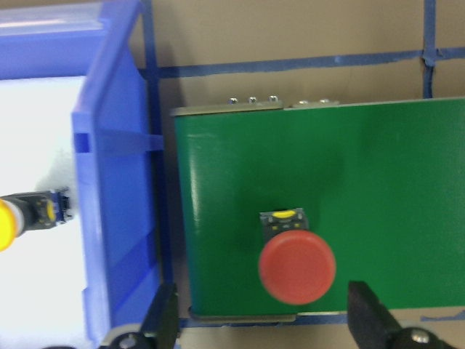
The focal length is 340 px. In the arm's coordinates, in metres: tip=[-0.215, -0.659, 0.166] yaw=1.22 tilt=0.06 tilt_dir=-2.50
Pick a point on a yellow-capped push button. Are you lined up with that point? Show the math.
Yellow-capped push button: at (9, 225)
Spot straight below the gripper: (259, 267)
Offset right in the image ≈ -0.172 m
Offset up in the image ≈ 0.019 m
Image right, in the arm's axes = (cos(yaw), sin(yaw)) = (cos(1.22), sin(1.22)) = (0.344, 0.939)
Image up, in the arm's axes = (-sin(yaw), cos(yaw)) = (-0.939, 0.344)
Move = offset right * image right + offset up * image up = -0.172 * (0.344, 0.939) + 0.019 * (-0.939, 0.344) = (-0.077, -0.155) m
Goal = tip + move = (-0.215, -0.659) + (-0.077, -0.155) = (-0.292, -0.814) m
Length of the move = sqrt((-0.077)^2 + (-0.155)^2) = 0.173 m
Lined up (within 0.02 m)? 0.173 >= 0.02, so no
